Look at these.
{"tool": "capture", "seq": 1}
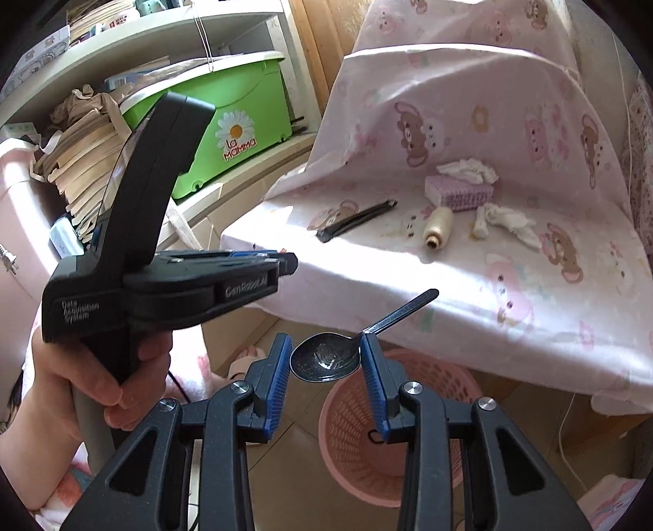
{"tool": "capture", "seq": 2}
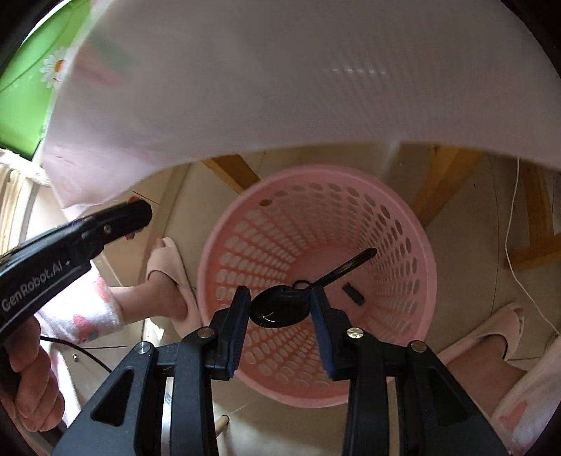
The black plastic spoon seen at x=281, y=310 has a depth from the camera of 116 mm.
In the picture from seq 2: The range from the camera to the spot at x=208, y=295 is 223 mm.
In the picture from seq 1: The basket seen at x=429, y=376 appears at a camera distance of 378 mm.
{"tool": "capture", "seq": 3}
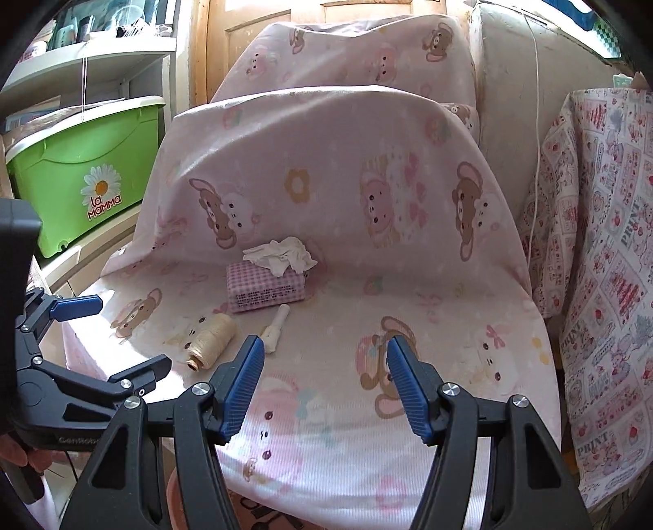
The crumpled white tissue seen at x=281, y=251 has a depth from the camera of 237 mm.
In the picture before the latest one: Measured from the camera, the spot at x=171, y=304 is 418 mm away.
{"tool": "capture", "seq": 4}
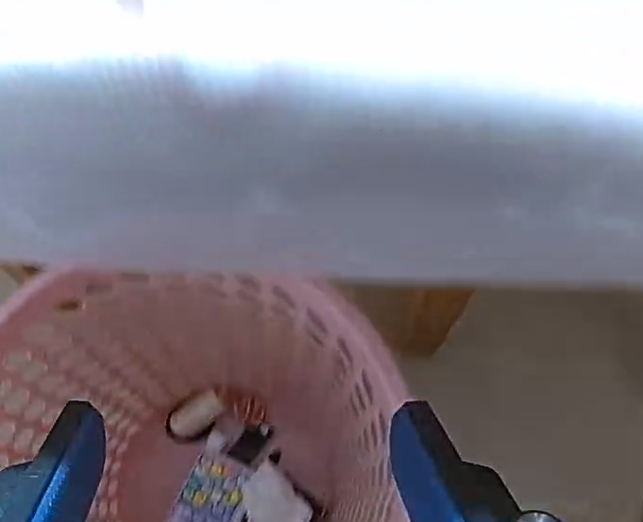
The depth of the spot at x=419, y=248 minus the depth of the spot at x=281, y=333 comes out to -256 mm.
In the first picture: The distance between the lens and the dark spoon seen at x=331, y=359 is 121 mm.
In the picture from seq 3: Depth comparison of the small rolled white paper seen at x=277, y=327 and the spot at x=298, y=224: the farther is the spot at x=298, y=224.
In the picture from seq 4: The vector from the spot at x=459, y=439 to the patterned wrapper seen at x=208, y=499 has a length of 204 mm.
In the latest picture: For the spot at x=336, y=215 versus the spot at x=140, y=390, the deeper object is the spot at x=140, y=390.
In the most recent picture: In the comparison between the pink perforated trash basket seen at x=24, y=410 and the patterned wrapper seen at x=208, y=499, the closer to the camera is the pink perforated trash basket.
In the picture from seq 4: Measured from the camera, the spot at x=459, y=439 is 449 mm away.
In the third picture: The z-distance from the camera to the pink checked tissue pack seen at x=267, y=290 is 223 mm.
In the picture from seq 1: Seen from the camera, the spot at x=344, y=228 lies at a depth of 267 mm.
